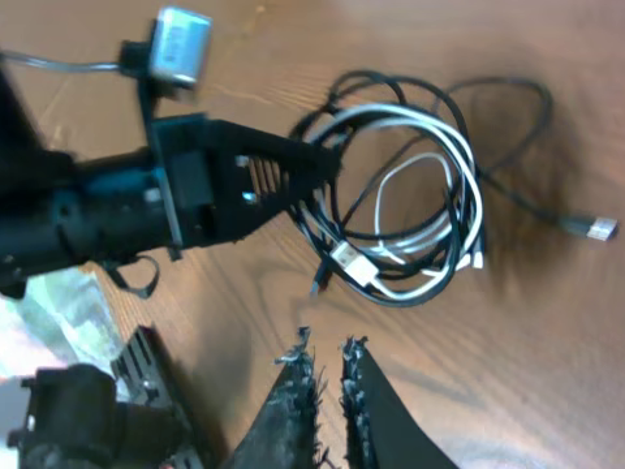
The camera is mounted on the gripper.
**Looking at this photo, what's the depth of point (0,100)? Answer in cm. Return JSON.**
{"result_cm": 17.3}

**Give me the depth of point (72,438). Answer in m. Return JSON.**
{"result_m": 0.346}

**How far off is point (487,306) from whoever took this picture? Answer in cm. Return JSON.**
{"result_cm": 31.4}

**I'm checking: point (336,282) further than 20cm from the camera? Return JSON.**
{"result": true}

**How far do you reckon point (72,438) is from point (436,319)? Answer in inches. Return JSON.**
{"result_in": 12.3}

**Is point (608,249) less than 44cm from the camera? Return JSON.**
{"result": true}

